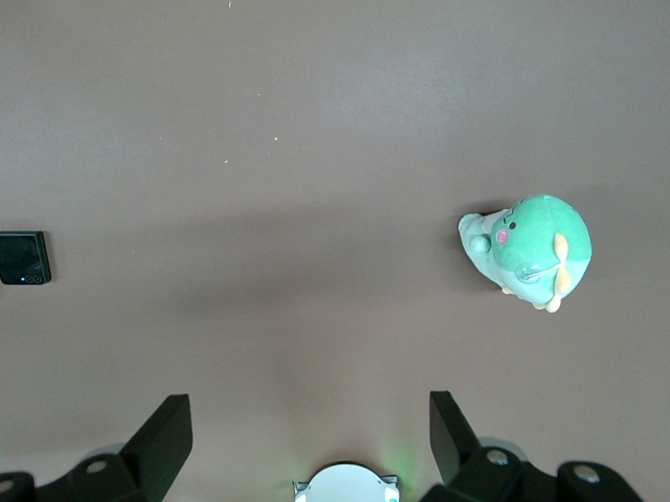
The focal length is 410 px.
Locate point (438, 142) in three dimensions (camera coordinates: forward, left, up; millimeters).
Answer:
(566, -141, 154)

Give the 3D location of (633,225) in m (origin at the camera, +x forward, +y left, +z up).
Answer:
(0.586, -0.433, 0.040)

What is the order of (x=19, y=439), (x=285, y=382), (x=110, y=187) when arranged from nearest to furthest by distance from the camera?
(x=110, y=187) → (x=285, y=382) → (x=19, y=439)

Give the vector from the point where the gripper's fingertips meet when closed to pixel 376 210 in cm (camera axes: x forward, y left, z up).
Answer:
(43.1, -6.8, 12.1)

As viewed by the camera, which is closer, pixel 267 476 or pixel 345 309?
pixel 345 309

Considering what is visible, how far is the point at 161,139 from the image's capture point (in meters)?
0.578

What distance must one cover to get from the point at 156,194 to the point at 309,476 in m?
0.551

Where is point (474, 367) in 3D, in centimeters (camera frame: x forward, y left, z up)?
(65.6, -22.3, -18.7)

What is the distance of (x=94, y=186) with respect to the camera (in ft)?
1.966

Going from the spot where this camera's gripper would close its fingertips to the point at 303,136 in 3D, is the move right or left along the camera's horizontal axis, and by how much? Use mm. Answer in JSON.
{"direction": "left", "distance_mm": 38}

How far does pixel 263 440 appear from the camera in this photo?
0.707 meters

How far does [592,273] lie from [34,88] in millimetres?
854

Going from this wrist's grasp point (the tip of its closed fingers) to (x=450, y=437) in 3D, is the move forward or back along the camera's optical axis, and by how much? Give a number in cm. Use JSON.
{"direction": "back", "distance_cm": 4.5}

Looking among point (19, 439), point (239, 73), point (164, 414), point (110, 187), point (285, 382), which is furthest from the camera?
point (19, 439)

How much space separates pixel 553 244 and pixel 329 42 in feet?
1.241

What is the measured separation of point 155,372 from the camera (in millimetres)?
678

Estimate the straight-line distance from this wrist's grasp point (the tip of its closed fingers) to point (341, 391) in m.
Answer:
0.541

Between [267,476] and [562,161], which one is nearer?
[562,161]

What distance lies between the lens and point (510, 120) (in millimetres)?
555

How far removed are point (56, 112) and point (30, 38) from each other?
9.6 cm

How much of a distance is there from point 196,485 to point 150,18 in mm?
771

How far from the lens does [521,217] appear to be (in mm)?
441

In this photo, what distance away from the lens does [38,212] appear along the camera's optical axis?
61.2cm

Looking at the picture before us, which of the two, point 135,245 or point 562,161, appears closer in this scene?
point 562,161

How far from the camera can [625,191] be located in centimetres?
57.4

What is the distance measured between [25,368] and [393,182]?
69.0 centimetres

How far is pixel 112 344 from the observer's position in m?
0.668
